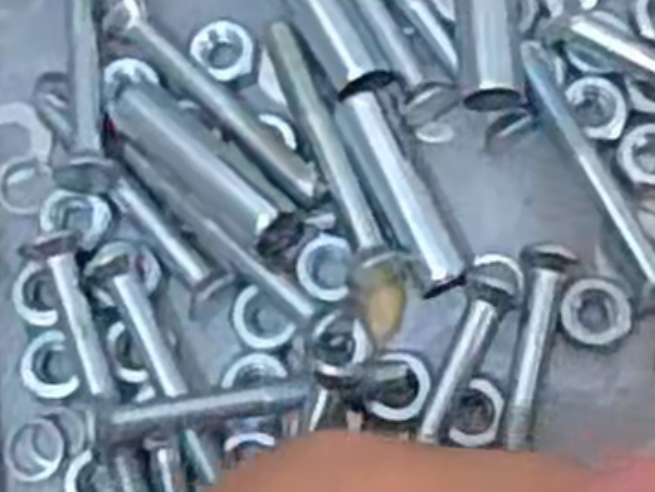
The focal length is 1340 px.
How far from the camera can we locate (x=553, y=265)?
24.3 cm

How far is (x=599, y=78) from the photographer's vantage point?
0.825 feet

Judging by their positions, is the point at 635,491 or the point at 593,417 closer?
the point at 635,491

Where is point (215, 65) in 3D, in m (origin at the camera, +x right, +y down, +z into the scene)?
(-0.022, -0.035, 0.260)

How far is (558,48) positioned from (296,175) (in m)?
0.057

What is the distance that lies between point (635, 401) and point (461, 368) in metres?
0.033

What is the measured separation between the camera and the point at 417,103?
251 millimetres

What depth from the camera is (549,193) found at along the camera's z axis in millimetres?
255

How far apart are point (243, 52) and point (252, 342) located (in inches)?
2.26

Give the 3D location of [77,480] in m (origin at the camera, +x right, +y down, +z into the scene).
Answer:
(-0.044, 0.041, 0.239)

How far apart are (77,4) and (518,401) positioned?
0.372ft

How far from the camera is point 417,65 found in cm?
25.3

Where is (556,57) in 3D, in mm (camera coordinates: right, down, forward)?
(44, -36, 255)

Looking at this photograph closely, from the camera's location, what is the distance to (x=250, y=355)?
24.5 centimetres

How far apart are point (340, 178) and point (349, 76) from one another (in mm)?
20

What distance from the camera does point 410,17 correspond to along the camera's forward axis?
256mm

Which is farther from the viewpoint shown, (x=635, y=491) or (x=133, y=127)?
(x=133, y=127)

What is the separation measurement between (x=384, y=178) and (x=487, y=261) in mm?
25

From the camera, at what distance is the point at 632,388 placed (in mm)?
243

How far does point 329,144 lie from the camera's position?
247 millimetres
